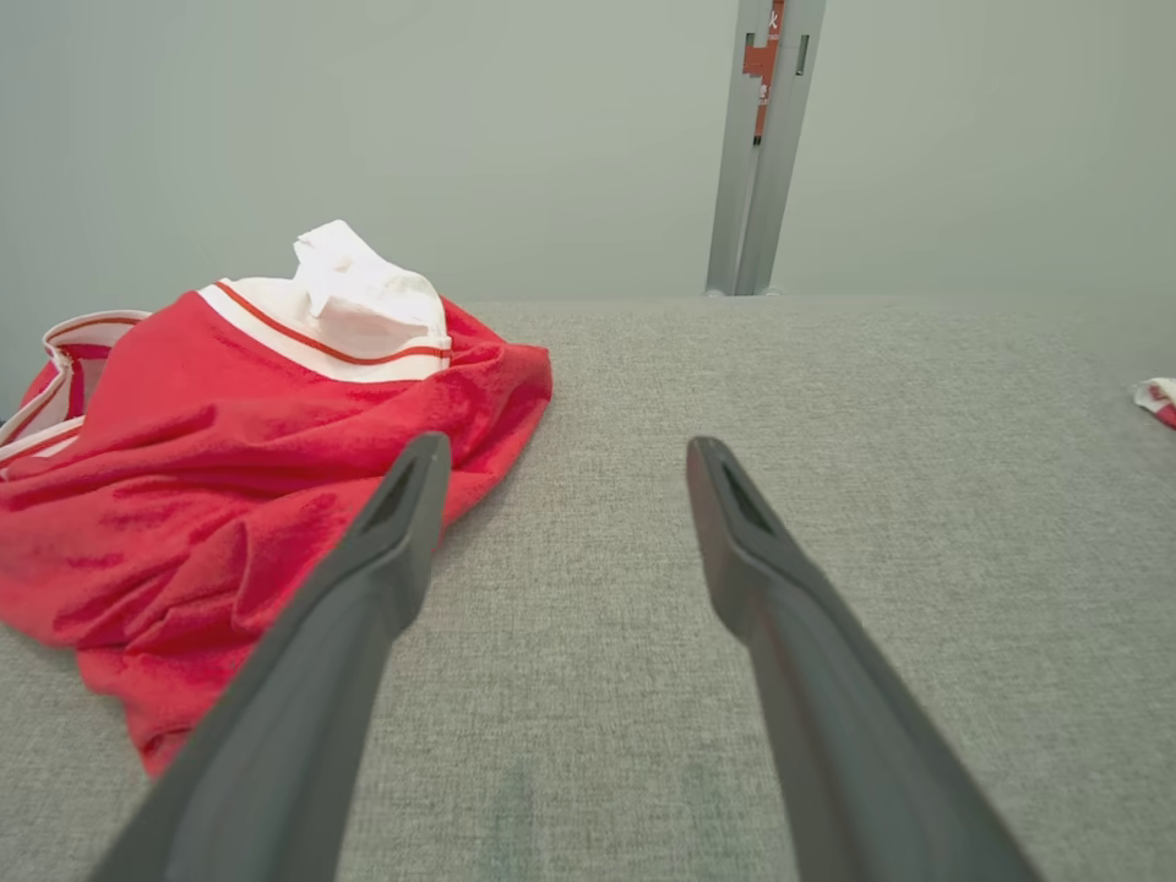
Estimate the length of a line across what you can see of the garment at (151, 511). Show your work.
True size: about 16.2 cm
Edges: (16, 626), (389, 310)
Size in the image = sqrt((389 - 16)^2 + (626 - 310)^2) = 489 px
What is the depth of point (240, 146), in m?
0.61
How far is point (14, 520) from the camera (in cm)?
18.8
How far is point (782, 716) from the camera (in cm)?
6.6
